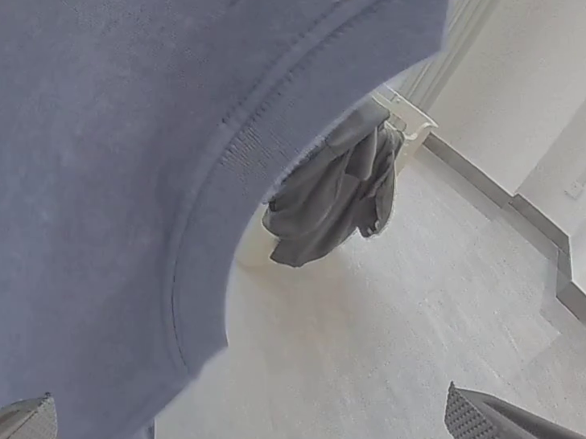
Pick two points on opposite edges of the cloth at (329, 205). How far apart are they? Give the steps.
Real span ≈ 29.3 cm
Edge pixels: (275, 260), (400, 135)
Span in pixels = √((400 − 275)² + (260 − 135)²) = 177 px
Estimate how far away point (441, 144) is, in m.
2.255
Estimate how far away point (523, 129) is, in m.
1.944
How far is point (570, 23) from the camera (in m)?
1.684
